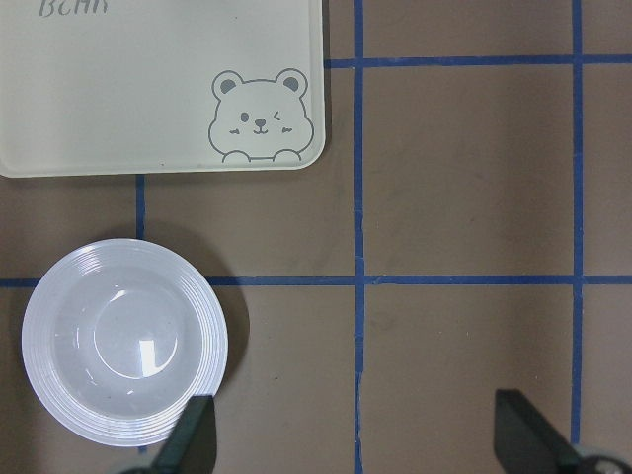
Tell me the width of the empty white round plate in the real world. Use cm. 22.1 cm
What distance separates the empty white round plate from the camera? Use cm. 51.1 cm
